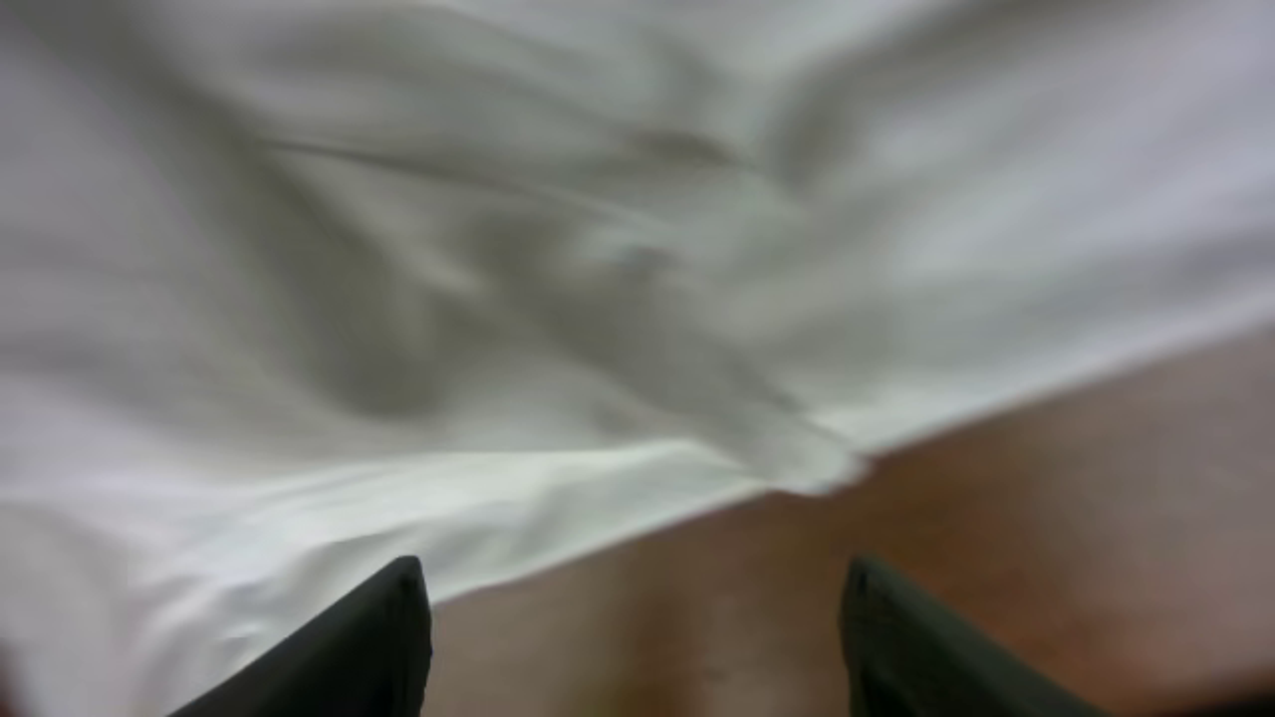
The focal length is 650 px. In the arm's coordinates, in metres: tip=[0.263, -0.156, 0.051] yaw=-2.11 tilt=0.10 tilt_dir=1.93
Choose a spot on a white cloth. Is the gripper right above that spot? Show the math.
White cloth: at (467, 265)
Going straight down, the gripper lands at: (652, 373)
Error right in the picture: about -0.039 m
Error up in the picture: about 0.026 m
Picture right, in the arm's axes = (cos(yaw), sin(yaw)) = (cos(-2.11), sin(-2.11)) = (-0.513, -0.858)
Picture up, in the arm's axes = (-sin(yaw), cos(yaw)) = (0.858, -0.513)
Move = error right * picture right + error up * picture up = -0.039 * (-0.513, -0.858) + 0.026 * (0.858, -0.513) = (0.042, 0.020) m
Target = tip + move = (0.263, -0.156) + (0.042, 0.020) = (0.305, -0.136) m
Distance to move = sqrt(0.042^2 + 0.020^2) = 0.047 m
Lined up (within 0.02 m)? 0.047 >= 0.02, so no
